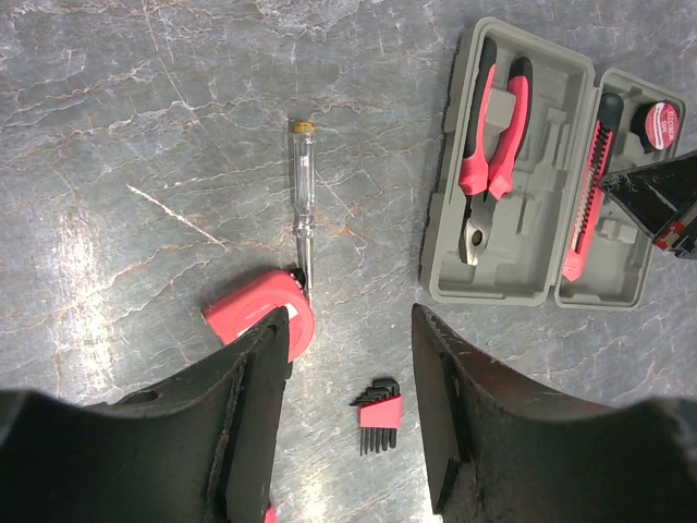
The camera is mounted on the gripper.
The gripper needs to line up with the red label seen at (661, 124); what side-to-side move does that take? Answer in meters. 0.281m to the right
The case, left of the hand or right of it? Right
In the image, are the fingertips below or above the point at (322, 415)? Above
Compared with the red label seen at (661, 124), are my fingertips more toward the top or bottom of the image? Bottom
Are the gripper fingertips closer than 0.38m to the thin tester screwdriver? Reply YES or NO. YES
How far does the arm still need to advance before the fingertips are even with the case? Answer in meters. 0.149m
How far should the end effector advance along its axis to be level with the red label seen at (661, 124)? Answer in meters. 0.260m
